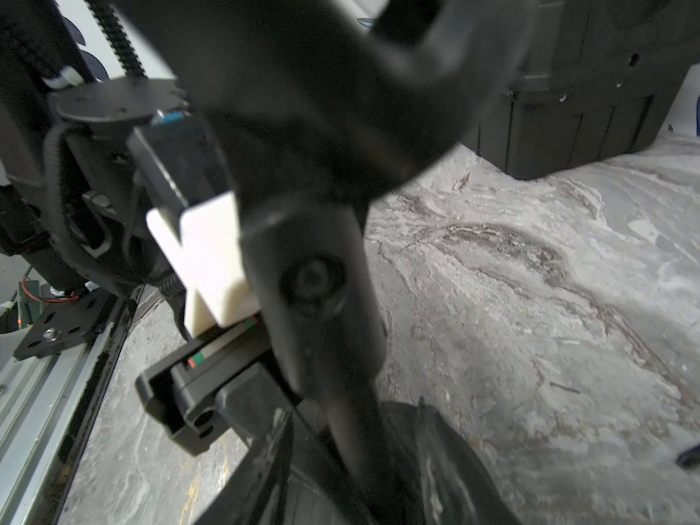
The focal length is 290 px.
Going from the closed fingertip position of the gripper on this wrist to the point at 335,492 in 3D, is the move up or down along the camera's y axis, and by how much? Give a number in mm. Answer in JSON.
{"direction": "down", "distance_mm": 30}

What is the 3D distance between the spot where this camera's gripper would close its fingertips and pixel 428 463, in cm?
2.4

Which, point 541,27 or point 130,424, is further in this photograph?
point 541,27

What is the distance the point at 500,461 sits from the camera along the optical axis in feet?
0.52

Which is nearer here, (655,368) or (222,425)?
(222,425)

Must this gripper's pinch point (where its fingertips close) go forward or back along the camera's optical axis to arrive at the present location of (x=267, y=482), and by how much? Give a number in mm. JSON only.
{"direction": "back", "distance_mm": 27}

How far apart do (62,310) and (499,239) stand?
0.46m

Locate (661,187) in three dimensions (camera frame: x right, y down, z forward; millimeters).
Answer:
(336, -76, 306)

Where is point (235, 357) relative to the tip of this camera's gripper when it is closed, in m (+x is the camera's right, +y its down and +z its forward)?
(-0.050, -0.013, 0.027)

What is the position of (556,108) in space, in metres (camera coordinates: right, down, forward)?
(0.223, -0.155, 0.308)

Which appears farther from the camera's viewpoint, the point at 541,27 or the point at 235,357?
the point at 541,27

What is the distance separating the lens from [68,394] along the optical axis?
0.25 metres

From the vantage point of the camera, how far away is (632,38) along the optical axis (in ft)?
0.92

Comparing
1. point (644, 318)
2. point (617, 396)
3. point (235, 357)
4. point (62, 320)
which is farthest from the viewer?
point (62, 320)

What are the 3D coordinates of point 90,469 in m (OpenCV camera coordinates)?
(-0.170, 0.127, 0.199)

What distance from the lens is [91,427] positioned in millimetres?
222

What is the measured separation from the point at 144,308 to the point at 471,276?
33.0cm

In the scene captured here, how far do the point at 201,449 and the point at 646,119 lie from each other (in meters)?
0.52

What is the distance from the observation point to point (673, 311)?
0.20 meters

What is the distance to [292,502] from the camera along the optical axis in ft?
0.49

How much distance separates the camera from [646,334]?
19.2 centimetres

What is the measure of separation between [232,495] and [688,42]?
1.655 feet

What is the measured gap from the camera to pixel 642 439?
152 millimetres

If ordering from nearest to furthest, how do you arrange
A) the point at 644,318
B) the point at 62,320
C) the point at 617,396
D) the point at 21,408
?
the point at 617,396 < the point at 644,318 < the point at 21,408 < the point at 62,320

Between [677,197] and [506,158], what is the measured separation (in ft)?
0.55

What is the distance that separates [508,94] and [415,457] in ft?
1.16

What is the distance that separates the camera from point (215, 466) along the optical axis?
18.4cm
